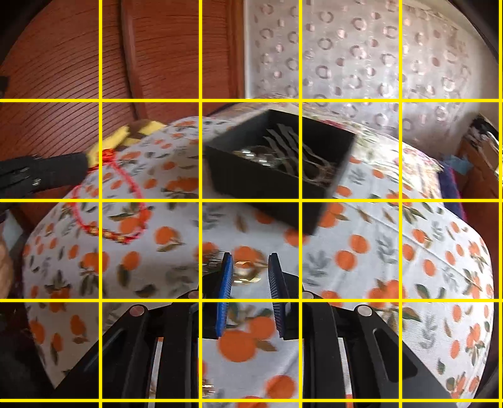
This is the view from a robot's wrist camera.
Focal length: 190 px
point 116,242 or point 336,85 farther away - point 336,85
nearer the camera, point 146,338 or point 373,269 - point 146,338
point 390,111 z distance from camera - 52 in
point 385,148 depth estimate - 33 in
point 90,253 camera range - 6 in
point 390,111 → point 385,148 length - 39 in
